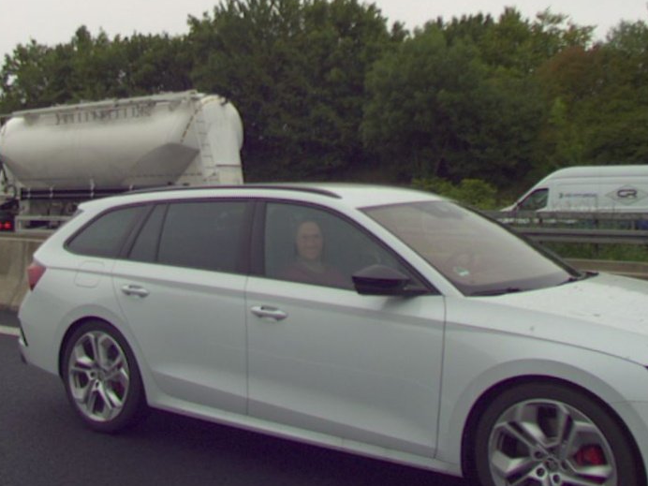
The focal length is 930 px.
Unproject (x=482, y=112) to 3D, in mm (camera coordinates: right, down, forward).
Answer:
(7544, -6171, 46381)

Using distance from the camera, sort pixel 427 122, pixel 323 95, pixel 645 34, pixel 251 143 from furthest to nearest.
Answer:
pixel 323 95 → pixel 645 34 → pixel 427 122 → pixel 251 143

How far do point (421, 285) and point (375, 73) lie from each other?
45110mm

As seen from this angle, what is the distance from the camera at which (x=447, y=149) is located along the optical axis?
48.2 m

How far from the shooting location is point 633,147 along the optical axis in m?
42.9

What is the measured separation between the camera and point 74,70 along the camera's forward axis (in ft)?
213

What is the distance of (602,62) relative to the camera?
4974 centimetres

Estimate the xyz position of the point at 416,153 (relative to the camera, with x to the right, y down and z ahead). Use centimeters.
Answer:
(465, -458, 4941)

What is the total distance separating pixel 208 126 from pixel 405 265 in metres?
15.2

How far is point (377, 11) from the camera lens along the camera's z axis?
56.8 m

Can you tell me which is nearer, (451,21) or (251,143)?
(251,143)

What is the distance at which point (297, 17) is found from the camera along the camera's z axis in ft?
189

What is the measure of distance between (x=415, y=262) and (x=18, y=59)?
74041 millimetres

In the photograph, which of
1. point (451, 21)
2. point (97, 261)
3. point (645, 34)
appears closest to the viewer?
point (97, 261)

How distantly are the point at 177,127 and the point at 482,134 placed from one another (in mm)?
27780

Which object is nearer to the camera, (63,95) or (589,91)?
(589,91)

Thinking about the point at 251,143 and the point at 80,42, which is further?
the point at 80,42

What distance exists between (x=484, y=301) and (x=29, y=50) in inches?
2990

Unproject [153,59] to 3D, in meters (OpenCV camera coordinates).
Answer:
(-12.06, -12.56, 64.41)

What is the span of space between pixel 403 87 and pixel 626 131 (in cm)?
1026

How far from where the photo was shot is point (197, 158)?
20.5 meters

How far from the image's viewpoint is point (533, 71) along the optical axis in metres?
54.2

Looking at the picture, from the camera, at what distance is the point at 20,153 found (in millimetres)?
27152
